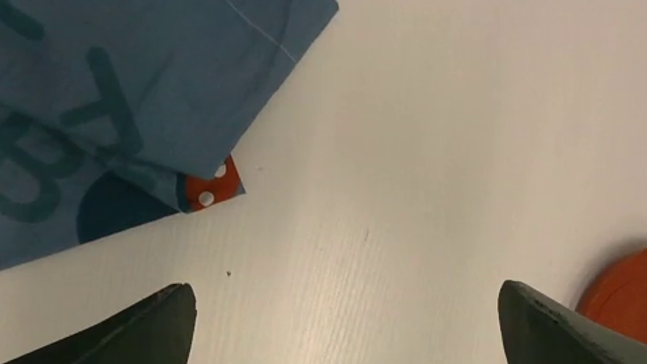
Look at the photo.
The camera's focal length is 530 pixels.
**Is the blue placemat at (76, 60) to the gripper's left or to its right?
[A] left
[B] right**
A

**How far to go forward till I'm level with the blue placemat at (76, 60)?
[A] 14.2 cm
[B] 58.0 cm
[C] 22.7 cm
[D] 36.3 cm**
A

